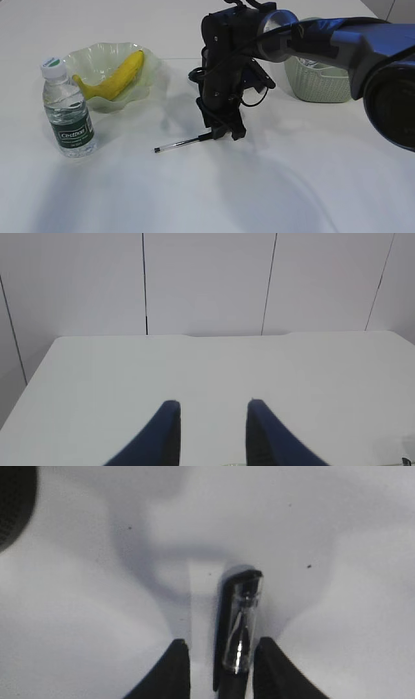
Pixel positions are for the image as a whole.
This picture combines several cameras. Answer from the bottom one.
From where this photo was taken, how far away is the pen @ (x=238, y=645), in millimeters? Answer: around 119 millimetres
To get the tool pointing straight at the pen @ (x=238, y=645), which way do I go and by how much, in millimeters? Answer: right: 7 millimetres / up: 2 millimetres
